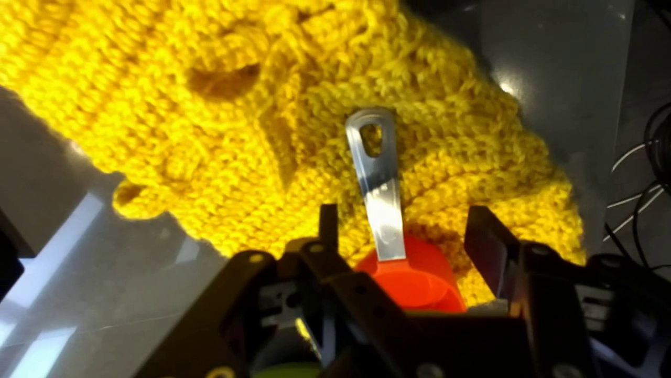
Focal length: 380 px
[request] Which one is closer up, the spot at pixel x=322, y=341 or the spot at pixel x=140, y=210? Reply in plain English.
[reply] The spot at pixel x=322, y=341 sits closer.
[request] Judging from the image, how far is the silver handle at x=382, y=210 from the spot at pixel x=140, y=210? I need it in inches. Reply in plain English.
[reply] I'd say 4.4 inches.
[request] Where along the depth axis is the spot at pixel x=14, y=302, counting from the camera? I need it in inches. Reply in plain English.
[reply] Roughly 11.4 inches.
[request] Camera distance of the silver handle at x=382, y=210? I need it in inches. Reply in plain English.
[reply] Looks like 6.7 inches.
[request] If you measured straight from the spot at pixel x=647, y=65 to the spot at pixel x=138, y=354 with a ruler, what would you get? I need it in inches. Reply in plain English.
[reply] Roughly 46.5 inches.
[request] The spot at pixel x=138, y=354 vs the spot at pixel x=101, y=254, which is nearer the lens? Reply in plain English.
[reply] The spot at pixel x=101, y=254 is the nearer one.
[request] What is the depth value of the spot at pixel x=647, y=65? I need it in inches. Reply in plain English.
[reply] Estimated at 36.4 inches.
